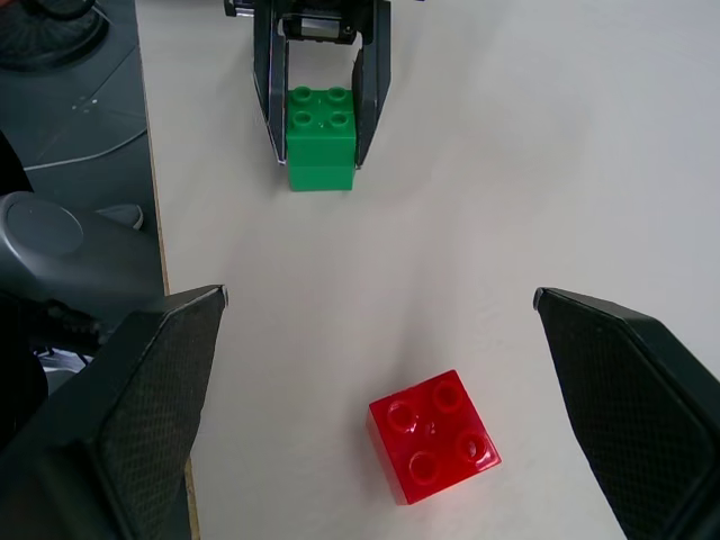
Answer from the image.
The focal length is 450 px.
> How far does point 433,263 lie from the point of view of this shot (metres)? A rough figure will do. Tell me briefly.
Maybe 0.20m.
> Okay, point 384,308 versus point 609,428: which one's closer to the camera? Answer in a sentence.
I'd say point 609,428.
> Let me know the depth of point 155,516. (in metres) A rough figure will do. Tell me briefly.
Approximately 0.06m.
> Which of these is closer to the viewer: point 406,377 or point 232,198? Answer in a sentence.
Point 406,377 is closer to the camera.
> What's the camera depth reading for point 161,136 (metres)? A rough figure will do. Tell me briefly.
Somewhere near 0.24m.
